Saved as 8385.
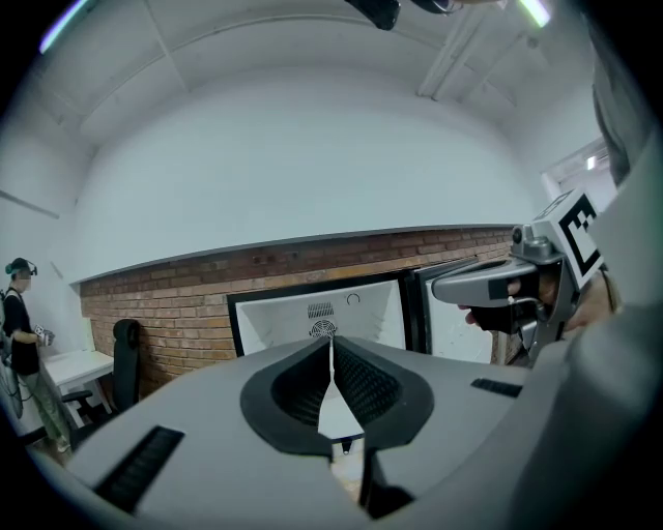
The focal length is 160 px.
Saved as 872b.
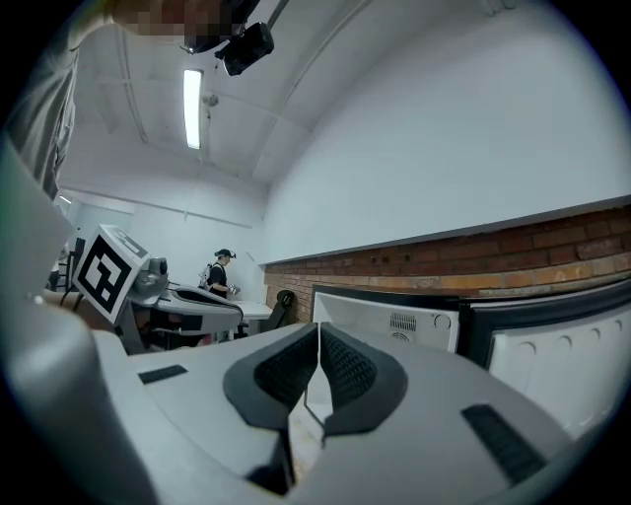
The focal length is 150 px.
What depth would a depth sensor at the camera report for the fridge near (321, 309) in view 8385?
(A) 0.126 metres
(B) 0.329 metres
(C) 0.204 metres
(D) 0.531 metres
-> D
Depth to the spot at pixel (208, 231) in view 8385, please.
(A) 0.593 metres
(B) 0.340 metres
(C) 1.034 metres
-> A
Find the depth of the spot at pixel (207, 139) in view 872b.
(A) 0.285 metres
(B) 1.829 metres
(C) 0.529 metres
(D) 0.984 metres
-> B
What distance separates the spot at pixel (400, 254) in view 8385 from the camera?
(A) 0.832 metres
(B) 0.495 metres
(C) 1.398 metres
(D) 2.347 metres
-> A
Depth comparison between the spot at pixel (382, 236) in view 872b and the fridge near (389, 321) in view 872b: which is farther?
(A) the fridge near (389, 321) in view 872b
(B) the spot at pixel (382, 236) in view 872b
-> B
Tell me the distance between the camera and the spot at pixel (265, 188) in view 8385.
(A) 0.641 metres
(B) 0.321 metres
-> A
